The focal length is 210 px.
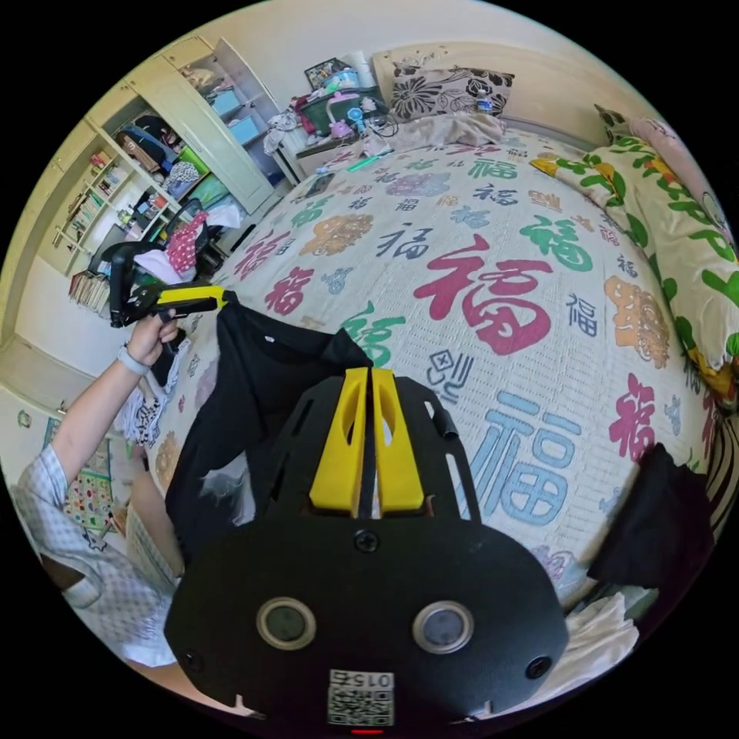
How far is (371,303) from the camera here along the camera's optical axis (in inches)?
12.24

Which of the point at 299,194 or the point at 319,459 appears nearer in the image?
the point at 319,459

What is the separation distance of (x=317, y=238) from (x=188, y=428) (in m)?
0.532

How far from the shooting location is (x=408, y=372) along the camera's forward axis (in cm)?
25.7

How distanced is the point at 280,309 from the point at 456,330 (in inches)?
12.51

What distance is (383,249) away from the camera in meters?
0.346

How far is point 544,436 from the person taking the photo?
182 mm

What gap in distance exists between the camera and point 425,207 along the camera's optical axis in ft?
1.175

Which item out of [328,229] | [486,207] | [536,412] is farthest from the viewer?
[328,229]

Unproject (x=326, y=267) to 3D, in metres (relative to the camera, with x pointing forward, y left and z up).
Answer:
(0.380, 0.083, 0.207)

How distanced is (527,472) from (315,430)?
0.738 feet

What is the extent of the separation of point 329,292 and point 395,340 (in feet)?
0.517

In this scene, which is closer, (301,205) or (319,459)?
(319,459)

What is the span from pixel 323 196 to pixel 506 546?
79.8 centimetres

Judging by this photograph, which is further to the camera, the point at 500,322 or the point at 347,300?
the point at 347,300

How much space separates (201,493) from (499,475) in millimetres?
501

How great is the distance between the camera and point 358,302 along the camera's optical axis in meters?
0.320

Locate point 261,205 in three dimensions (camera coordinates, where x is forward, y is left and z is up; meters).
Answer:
(1.558, 1.053, 1.643)

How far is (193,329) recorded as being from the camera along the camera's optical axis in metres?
0.526

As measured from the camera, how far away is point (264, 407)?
1.020 feet

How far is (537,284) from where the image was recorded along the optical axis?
23.2cm

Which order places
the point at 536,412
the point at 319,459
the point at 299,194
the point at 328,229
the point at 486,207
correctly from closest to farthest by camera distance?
the point at 319,459
the point at 536,412
the point at 486,207
the point at 328,229
the point at 299,194

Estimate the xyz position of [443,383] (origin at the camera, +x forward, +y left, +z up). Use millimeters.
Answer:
(238, -84, -9)
